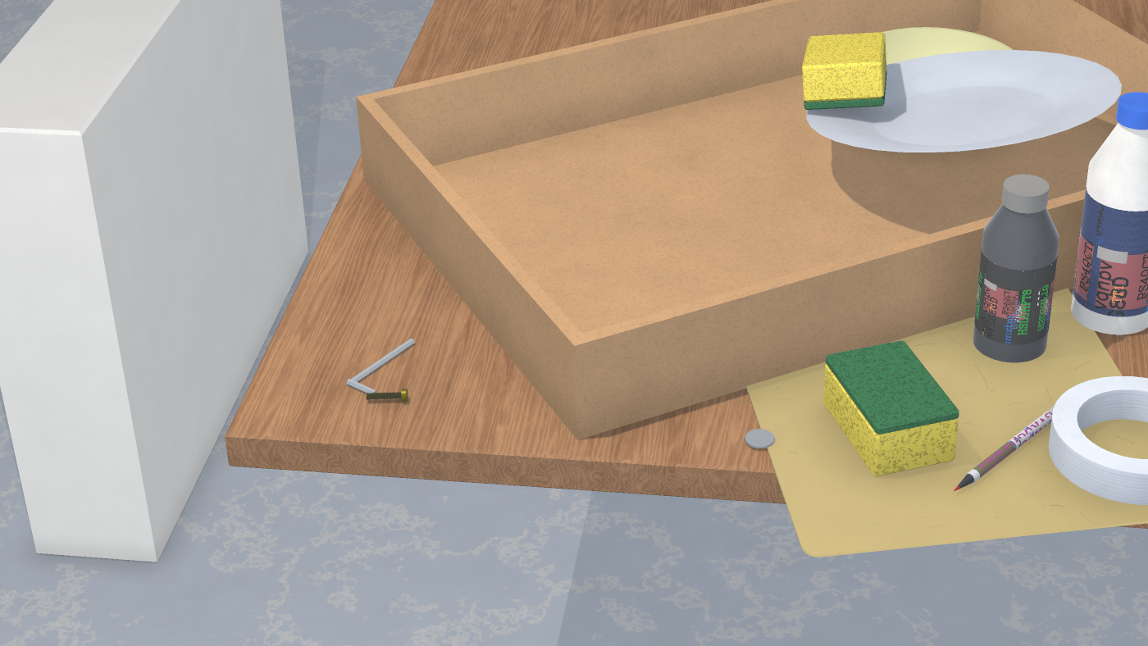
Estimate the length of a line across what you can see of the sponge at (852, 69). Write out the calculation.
Actual span ≈ 6.4 cm
Endpoints: (802, 73), (885, 68)
Apparent span = √((885 − 802)² + (73 − 68)²) = 83 px
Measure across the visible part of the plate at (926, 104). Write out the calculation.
Actual span ≈ 23.8 cm
Endpoints: (807, 118), (1120, 84)
Apparent span = √((1120 − 807)² + (118 − 84)²) = 315 px
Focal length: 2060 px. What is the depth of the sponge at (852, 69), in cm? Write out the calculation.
Distance from the camera = focal length × actual span ÷ apparent span = 2060 × 6.4 ÷ 83 = 158.8 cm
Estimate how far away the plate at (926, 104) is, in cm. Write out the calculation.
Distance from the camera = focal length × actual span ÷ apparent span = 2060 × 23.8 ÷ 315 = 155.6 cm
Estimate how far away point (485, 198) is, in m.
1.632
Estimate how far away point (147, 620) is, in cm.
263.4
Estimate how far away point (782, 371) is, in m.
1.416
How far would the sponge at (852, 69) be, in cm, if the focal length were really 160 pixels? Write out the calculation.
Distance from the camera = focal length × actual span ÷ apparent span = 160 × 6.4 ÷ 83 = 12.3 cm
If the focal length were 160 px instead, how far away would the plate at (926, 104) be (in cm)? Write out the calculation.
Distance from the camera = focal length × actual span ÷ apparent span = 160 × 23.8 ÷ 315 = 12.1 cm
